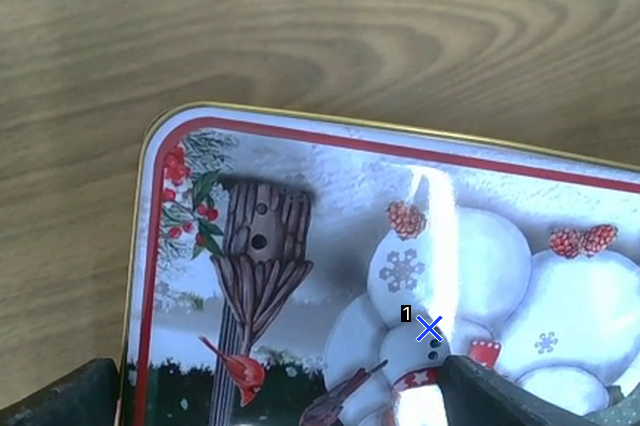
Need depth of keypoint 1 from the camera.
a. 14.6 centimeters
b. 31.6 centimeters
a
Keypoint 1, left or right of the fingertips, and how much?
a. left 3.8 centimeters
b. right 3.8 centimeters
b
